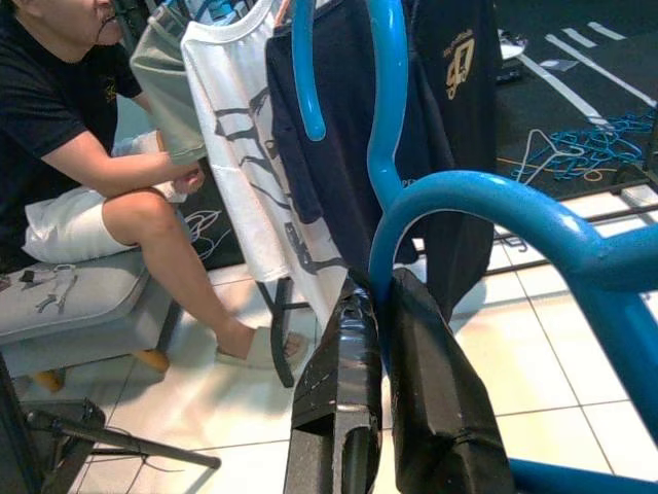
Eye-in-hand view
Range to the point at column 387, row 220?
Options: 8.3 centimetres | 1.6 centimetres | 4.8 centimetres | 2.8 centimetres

8.3 centimetres

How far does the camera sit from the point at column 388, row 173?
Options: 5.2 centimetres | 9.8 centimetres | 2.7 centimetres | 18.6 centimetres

9.8 centimetres

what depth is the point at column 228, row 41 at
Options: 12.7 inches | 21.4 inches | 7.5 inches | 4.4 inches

21.4 inches

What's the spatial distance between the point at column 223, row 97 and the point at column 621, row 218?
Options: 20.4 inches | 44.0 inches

44.0 inches

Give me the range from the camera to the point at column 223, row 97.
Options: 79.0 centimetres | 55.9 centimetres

55.9 centimetres

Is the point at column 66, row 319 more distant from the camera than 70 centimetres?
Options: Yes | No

Yes

